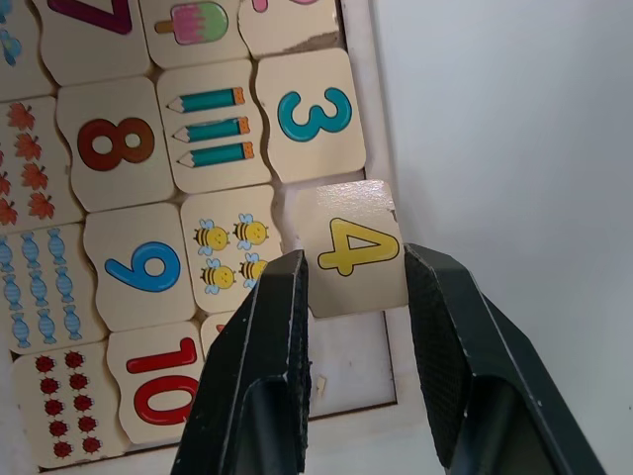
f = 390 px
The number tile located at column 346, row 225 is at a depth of 10 cm.
